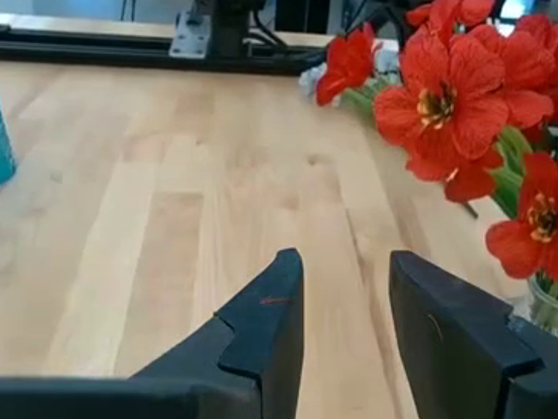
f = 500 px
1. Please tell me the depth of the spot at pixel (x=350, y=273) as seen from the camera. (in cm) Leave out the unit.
43.2
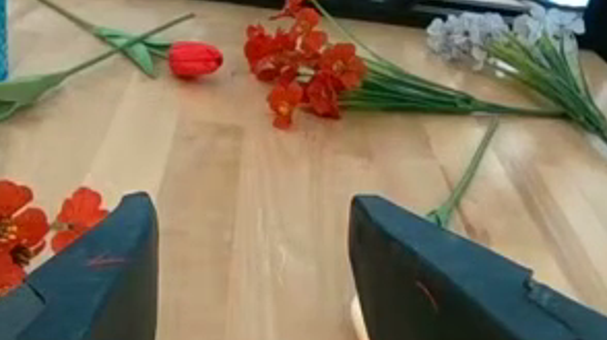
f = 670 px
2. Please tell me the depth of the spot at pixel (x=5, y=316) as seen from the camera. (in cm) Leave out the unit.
6.4
